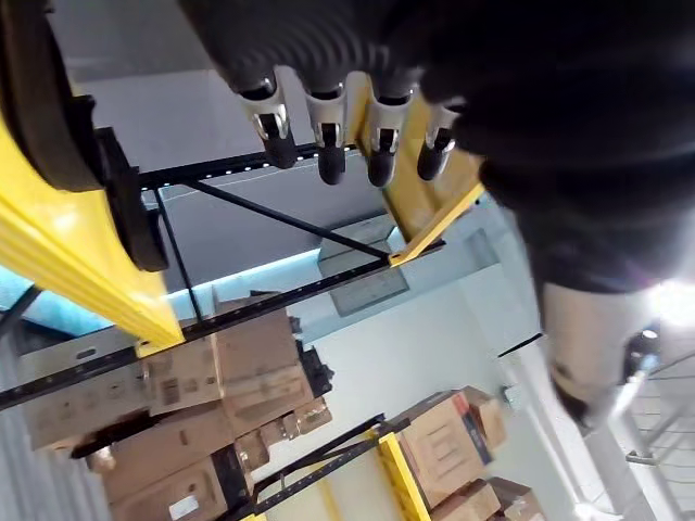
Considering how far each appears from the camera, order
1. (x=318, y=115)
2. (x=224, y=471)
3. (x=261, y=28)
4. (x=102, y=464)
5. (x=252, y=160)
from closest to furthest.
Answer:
(x=261, y=28) → (x=318, y=115) → (x=252, y=160) → (x=102, y=464) → (x=224, y=471)

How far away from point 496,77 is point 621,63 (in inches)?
0.87

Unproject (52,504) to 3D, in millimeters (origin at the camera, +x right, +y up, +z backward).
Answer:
(-814, -614, -886)

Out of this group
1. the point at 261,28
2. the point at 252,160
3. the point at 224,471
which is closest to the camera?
the point at 261,28

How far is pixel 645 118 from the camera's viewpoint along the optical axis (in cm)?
6.4

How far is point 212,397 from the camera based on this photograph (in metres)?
1.099

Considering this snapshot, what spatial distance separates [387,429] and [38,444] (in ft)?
4.069

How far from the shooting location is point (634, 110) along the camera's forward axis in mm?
63

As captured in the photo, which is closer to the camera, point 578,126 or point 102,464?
point 578,126

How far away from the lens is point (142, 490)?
1.172m

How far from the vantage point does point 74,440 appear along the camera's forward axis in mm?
957

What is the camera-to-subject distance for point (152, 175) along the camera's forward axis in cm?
77.5

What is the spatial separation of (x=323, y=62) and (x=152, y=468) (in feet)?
4.999

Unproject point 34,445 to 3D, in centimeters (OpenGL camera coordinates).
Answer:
(-85.3, -44.9, -88.0)

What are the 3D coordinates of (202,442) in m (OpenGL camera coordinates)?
(-0.582, -0.634, -1.290)

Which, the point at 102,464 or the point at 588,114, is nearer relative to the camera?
the point at 588,114

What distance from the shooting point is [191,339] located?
2.363 ft

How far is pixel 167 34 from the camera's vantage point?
2.501 feet

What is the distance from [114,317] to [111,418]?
0.765m

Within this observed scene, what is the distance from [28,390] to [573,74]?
0.831 m

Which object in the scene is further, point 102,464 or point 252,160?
point 102,464

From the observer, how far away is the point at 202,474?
1259 millimetres

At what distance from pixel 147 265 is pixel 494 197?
21.27 inches
